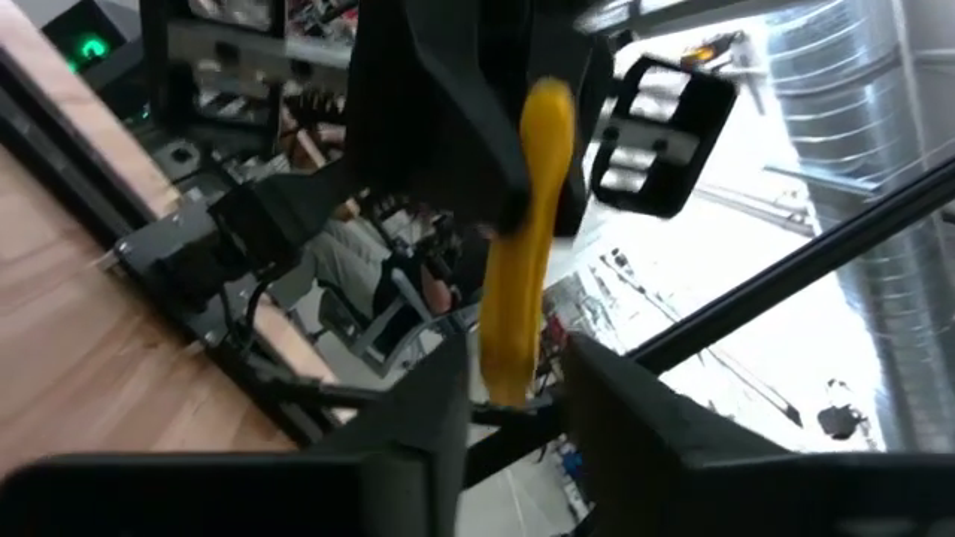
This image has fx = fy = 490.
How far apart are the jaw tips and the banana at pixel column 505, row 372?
0.013 m
